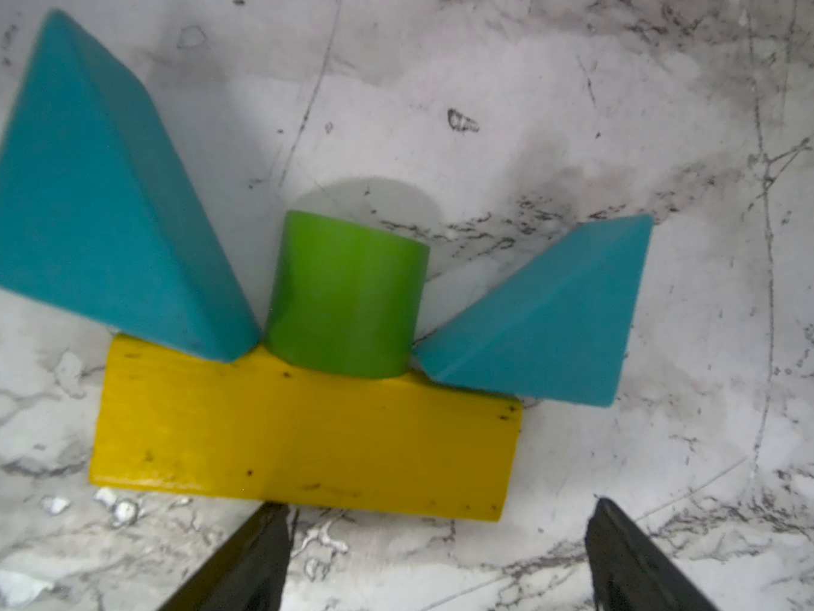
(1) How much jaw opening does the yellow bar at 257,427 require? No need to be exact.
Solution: 3 centimeters
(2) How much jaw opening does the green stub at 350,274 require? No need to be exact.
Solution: 3 centimeters
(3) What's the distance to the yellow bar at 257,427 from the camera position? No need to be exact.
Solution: 8 centimeters
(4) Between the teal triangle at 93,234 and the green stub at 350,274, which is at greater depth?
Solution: the green stub
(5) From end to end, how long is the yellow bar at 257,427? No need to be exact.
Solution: 9 centimeters
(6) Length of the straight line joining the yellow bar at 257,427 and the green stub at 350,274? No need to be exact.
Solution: 4 centimeters
